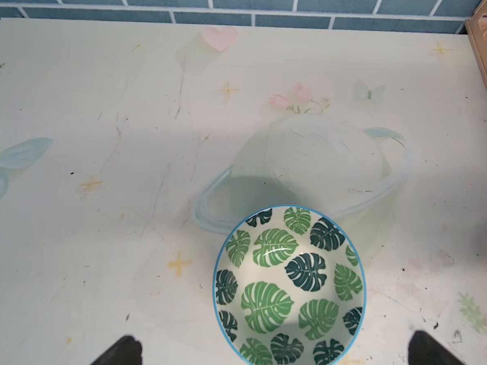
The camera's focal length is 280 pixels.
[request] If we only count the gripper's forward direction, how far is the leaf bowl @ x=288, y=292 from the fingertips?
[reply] 5 inches
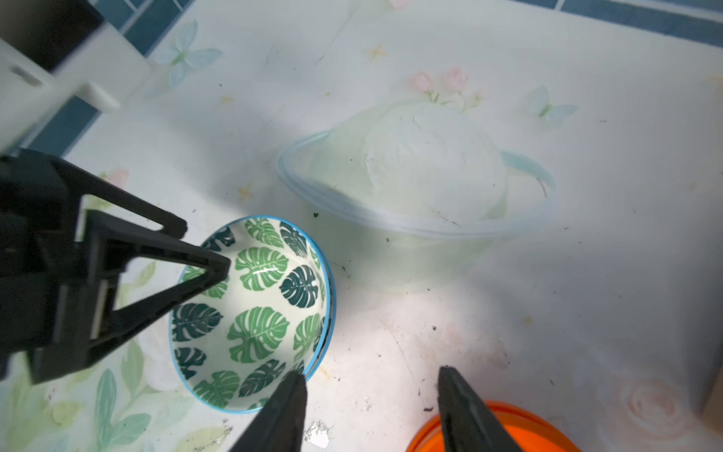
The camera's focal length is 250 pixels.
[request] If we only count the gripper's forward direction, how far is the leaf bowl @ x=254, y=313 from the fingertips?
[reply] 4 inches
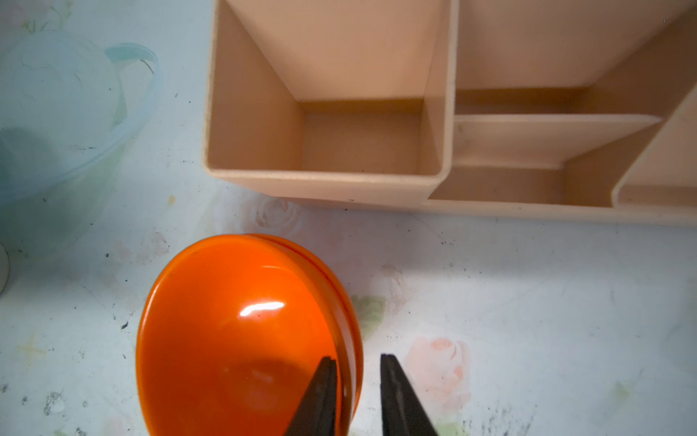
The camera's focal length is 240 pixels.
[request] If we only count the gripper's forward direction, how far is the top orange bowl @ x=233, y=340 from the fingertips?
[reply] 1 inch
